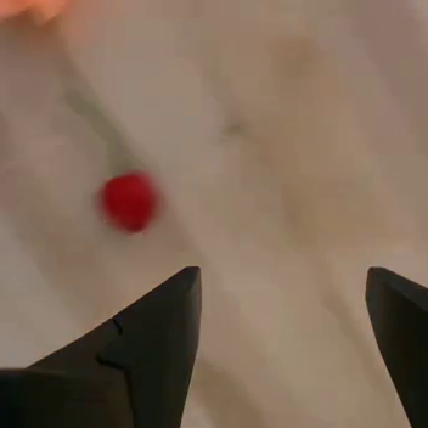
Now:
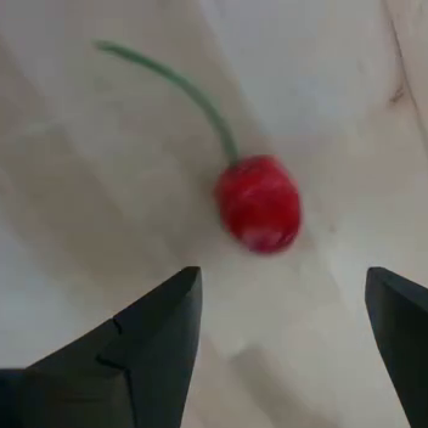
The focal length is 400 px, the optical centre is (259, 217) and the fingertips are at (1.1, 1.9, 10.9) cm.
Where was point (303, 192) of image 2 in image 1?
[170, 198]
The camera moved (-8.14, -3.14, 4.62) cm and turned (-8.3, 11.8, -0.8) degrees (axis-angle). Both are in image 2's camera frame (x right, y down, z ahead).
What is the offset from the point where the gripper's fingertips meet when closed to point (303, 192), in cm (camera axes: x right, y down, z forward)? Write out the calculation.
In image 1: (170, 198)
Lens distortion: small
Corrected for the turn = (170, 198) rotated by (8.3, -11.8, 0.8) degrees = (76, 133)
Shift in x = 76 - 303 = -227 px
Pixels from centre = 76 - 259 = -183 px
Depth = (focal length · move right - pixels from centre · move ahead) / shift = (400 · (-8.14) - (-183) · 4.62) / (-227) = (-3256 - (-845.46)) / (-227) = -2410.54 / (-227) = 10.6 cm
Right of the camera = (x - centre x) · depth / focal length = (303 - 259) · 10.6 / 400 = 1.2 cm
Down from the camera = (y - centre y) · depth / focal length = (192 - 217) · 10.6 / 400 = -0.7 cm
Offset = (right, down, depth) - fingertips = (1.2, -0.7, 10.6) - (1.1, 1.9, 10.9) = (0.1, -2.6, -0.3) cm
Between the fingers? no
